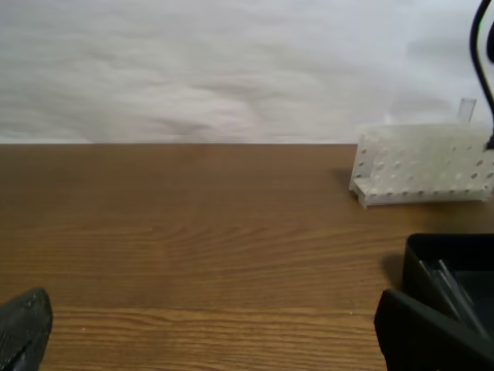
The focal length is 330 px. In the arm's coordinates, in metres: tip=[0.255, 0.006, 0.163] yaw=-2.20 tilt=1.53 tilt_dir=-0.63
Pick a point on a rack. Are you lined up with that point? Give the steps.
Rack: at (424, 164)
Going straight down, the gripper lands: below the picture
Offset right in the picture: about 0.252 m
Offset up in the picture: about 0.333 m
Picture right, in the arm's axes = (cos(yaw), sin(yaw)) = (cos(-2.20), sin(-2.20)) = (-0.589, -0.808)
Picture up, in the arm's axes = (-sin(yaw), cos(yaw)) = (0.808, -0.589)
Move = offset right * picture right + offset up * picture up = 0.252 * (-0.589, -0.808) + 0.333 * (0.808, -0.589) = (0.121, -0.400) m
Goal = tip + move = (0.255, 0.006) + (0.121, -0.400) = (0.376, -0.394) m
Length of the move = sqrt(0.121^2 + (-0.400)^2) = 0.418 m
Lined up (within 0.02 m)? 0.418 >= 0.02, so no
